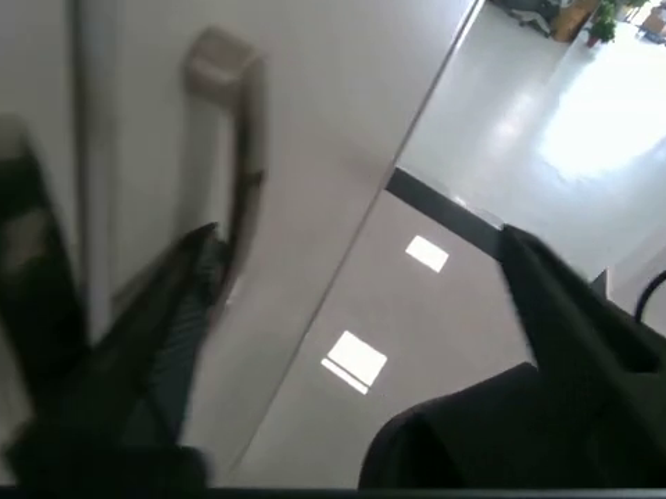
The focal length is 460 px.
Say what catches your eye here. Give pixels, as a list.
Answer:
- cabinet (326, 83)

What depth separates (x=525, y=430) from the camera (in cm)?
27.5

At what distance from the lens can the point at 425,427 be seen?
1.015 feet

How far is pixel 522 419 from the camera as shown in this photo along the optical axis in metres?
0.280

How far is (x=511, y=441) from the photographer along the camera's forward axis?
27.5 centimetres

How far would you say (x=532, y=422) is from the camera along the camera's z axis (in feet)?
0.910

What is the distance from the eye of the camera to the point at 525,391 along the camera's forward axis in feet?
0.964

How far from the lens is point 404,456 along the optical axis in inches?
12.48

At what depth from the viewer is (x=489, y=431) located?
28.3cm
